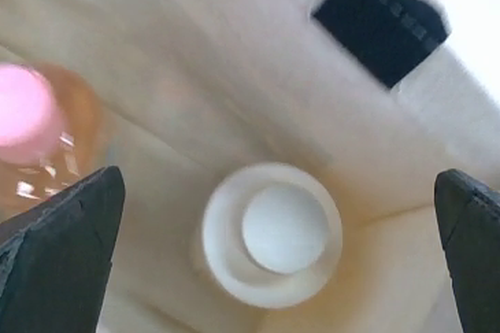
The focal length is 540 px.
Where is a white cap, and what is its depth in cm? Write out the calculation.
Position in the image: (267, 244)
Endpoints: (239, 299), (303, 172)
Size in pixels = √((303 - 239)² + (299 - 172)²) = 142 px
Real size ≈ 6.6 cm
Depth = focal length · real size / size in pixels = 540 · 6.6 / 142 = 25.1 cm
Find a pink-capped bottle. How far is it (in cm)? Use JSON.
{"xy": [30, 124], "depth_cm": 18.2}
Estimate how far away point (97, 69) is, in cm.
36.4
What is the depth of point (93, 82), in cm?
37.9
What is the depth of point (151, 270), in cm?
36.1
